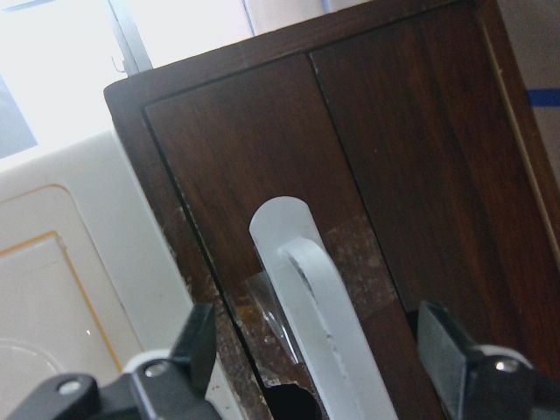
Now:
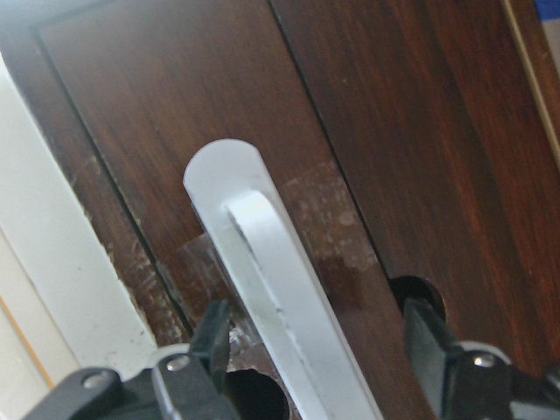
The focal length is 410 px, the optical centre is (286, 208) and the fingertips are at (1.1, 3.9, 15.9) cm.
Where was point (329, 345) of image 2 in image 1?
[365, 364]
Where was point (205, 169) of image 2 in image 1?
[267, 220]
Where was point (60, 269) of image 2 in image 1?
[146, 296]
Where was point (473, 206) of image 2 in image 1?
[475, 254]
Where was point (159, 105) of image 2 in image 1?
[233, 168]
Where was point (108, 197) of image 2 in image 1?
[190, 239]
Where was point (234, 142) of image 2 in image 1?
[290, 199]
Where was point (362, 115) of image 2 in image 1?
[388, 179]
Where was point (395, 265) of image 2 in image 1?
[410, 300]
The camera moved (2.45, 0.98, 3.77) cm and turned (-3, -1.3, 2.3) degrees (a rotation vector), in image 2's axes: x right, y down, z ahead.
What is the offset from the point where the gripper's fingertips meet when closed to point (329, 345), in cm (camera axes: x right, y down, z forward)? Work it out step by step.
Match in image 1: (365, 364)
Lens distortion: small
With the camera's turn undone = (365, 364) rotated by (3, 1.3, -2.3) degrees = (379, 337)
Disparity in x = 379 - 329 = 50 px
Pixels from centre = 379 - 286 = 93 px
Depth = (focal length × move right - pixels from centre × move ahead) / disparity = (410 × 2.45 - 93 × 3.77) / 50 = (1004.5 - 350.61) / 50 = 653.89 / 50 = 13.1 cm
Right of the camera = (x - centre x) × depth / focal length = (329 - 286) × 13.1 / 410 = 1.4 cm
Down from the camera = (y - centre y) × depth / focal length = (345 - 208) × 13.1 / 410 = 4.4 cm
From the fingertips = (right, down, depth) - fingertips = (1.4, 4.4, 13.1) - (1.1, 3.9, 15.9) = (0.3, 0.5, -2.8) cm
Between the fingers? maybe
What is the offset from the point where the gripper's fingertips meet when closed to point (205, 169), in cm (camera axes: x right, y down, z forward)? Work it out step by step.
Match in image 1: (267, 220)
Lens distortion: small
With the camera's turn undone = (267, 220) rotated by (3, 1.3, -2.3) degrees = (276, 199)
Disparity in x = 276 - 205 = 71 px
Pixels from centre = 276 - 286 = -10 px
Depth = (focal length × move right - pixels from centre × move ahead) / disparity = (410 × 2.45 - (-10) × 3.77) / 71 = (1004.5 - (-37.7)) / 71 = 1042.2 / 71 = 14.7 cm
Right of the camera = (x - centre x) × depth / focal length = (205 - 286) × 14.7 / 410 = -2.9 cm
Down from the camera = (y - centre y) × depth / focal length = (169 - 208) × 14.7 / 410 = -1.4 cm
From the fingertips = (right, down, depth) - fingertips = (-2.9, -1.4, 14.7) - (1.1, 3.9, 15.9) = (-4.0, -5.3, -1.2) cm
Between the fingers? no
